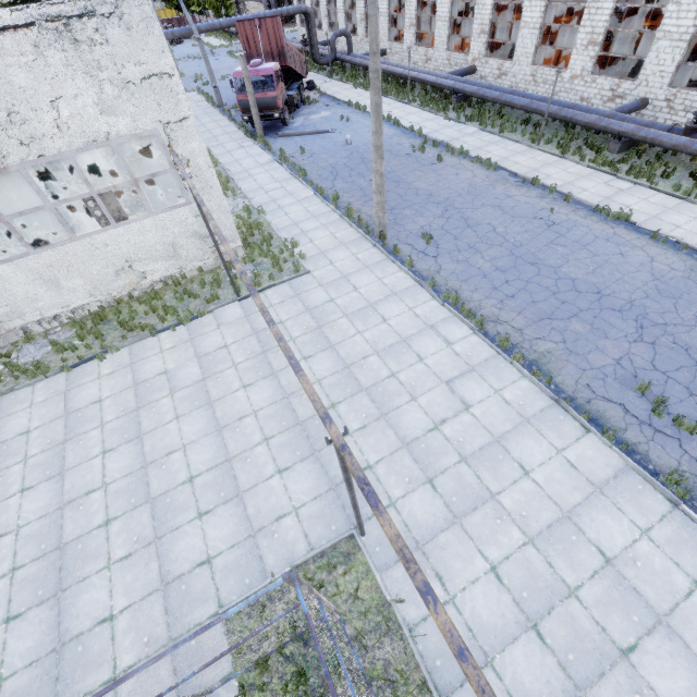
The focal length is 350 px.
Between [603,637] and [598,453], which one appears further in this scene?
[598,453]

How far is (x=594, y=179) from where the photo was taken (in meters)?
16.4

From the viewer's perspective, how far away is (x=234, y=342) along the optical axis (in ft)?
38.4

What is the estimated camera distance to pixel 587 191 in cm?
1580

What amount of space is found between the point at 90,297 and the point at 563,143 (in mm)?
23731

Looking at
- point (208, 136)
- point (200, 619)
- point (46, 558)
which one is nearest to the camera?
point (200, 619)

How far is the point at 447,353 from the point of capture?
1049 cm

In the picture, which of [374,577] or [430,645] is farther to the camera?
[374,577]

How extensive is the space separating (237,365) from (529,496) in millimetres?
8638

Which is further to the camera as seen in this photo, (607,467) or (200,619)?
(607,467)

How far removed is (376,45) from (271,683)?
50.8 ft

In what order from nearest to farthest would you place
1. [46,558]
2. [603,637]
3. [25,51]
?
[603,637], [46,558], [25,51]

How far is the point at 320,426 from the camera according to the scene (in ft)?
30.5

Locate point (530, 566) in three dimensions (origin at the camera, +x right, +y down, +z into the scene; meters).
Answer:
(3.57, 4.27, 6.81)

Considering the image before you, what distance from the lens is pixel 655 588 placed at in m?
6.41

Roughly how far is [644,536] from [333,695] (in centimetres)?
721

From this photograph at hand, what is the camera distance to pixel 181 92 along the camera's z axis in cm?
1070

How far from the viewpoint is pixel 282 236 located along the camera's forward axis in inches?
624

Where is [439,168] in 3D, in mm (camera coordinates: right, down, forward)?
(4929, -9770, 18891)

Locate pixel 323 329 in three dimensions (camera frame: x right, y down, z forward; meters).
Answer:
(-0.82, -0.64, 11.69)

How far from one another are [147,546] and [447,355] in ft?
29.3

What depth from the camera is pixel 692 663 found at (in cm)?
573

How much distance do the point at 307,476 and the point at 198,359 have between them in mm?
5568
